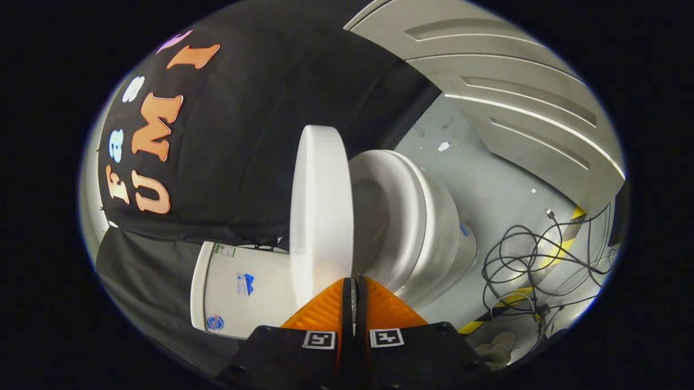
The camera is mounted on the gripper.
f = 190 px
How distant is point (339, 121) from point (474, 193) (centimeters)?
70.6 centimeters or so.
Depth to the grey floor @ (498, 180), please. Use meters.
Roughly 0.469 meters.
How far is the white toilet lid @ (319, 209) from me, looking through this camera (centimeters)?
Estimated at 13.8 centimeters.
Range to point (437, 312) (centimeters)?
The camera is 49.1 centimeters from point (437, 312).
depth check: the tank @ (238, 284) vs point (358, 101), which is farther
That's point (358, 101).
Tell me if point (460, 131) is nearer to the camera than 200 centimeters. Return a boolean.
True
